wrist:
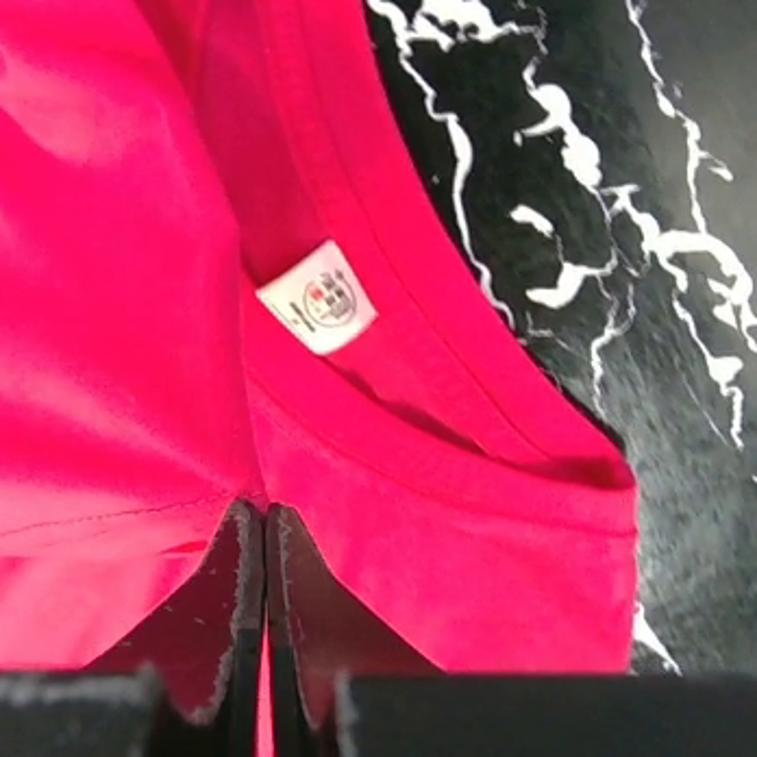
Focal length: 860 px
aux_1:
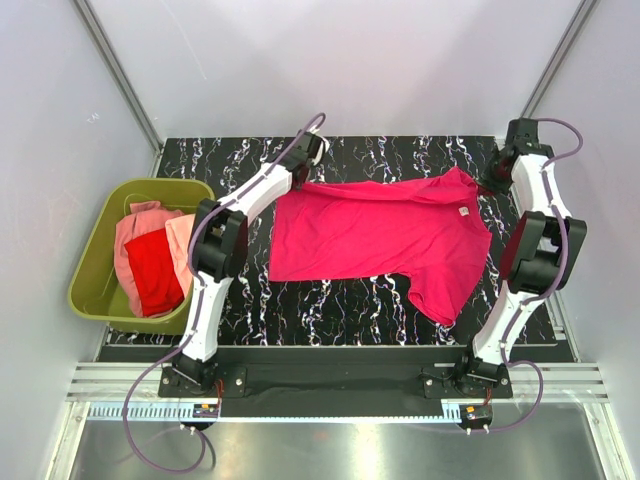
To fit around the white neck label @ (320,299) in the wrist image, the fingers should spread 2.5 centimetres.
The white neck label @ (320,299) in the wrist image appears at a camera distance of 24.4 centimetres.
